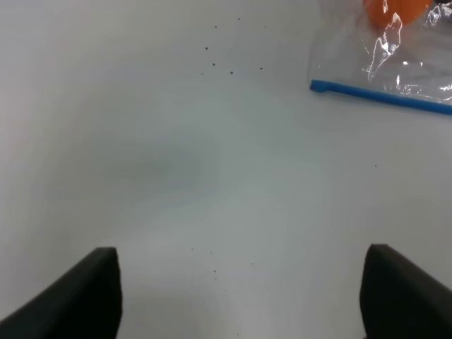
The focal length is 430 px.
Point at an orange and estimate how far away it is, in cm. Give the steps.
Position in the image: (395, 10)
Edges: (367, 14), (422, 14)
Size in pixels = 422 - 367 = 55 px
True size ~ 6.2 cm
Distance from the camera = focal length * true size / size in pixels = 430 * 6.2 / 55 = 48.5 cm
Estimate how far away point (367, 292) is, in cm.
12.1
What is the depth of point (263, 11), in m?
0.516
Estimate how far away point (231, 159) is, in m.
0.410
